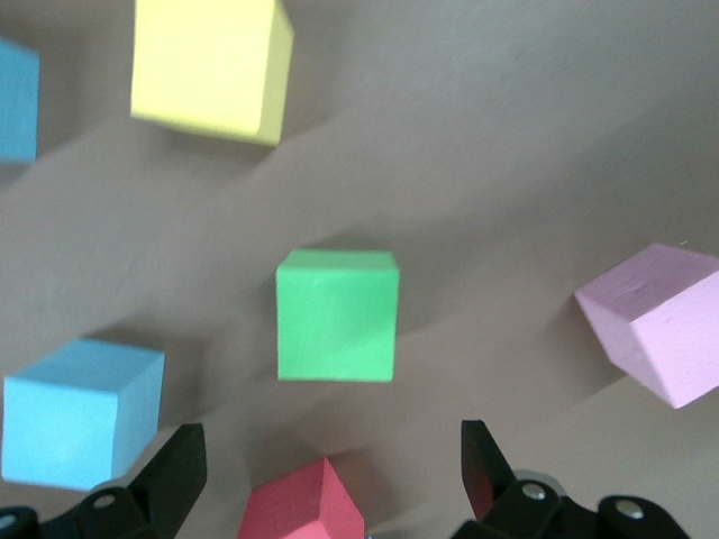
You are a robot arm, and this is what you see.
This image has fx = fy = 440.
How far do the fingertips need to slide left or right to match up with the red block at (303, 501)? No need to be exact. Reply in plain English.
Approximately 1 in left.

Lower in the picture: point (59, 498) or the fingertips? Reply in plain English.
Point (59, 498) is lower in the picture.

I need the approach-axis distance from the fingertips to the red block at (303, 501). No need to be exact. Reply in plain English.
Roughly 4 in.

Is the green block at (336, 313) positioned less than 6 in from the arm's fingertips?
Yes.

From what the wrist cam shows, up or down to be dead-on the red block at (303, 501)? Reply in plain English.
Shift down, then it points at the red block at (303, 501).

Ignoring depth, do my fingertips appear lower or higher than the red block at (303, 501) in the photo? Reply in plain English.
The fingertips are higher in the photo.

